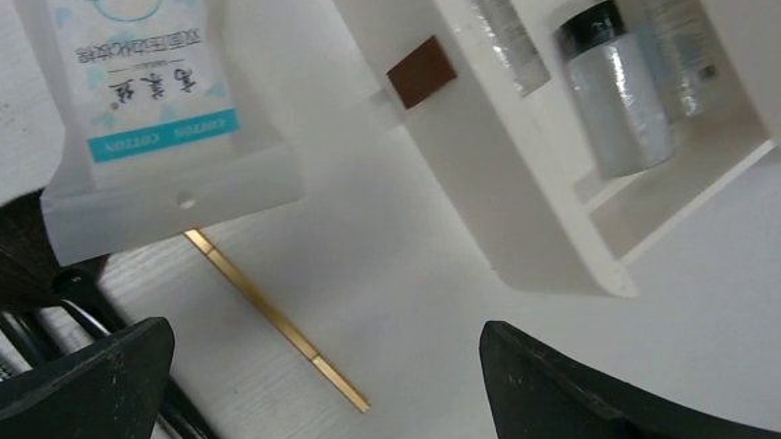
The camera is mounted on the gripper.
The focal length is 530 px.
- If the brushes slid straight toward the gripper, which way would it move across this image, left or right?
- Right.
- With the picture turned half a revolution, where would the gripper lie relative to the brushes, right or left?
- Left.
